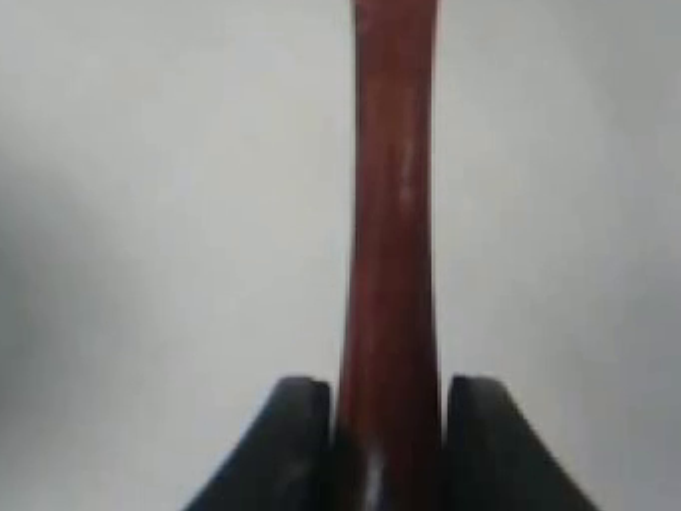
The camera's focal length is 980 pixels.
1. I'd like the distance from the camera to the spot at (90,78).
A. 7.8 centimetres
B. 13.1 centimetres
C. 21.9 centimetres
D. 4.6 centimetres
C
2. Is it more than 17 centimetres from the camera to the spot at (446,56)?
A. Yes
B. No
A
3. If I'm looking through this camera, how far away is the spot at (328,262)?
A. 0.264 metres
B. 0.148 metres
A
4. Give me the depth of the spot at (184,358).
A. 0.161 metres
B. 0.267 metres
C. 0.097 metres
B
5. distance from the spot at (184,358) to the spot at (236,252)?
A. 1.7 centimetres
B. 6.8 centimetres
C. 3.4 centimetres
C
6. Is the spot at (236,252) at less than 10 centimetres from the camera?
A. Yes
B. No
B
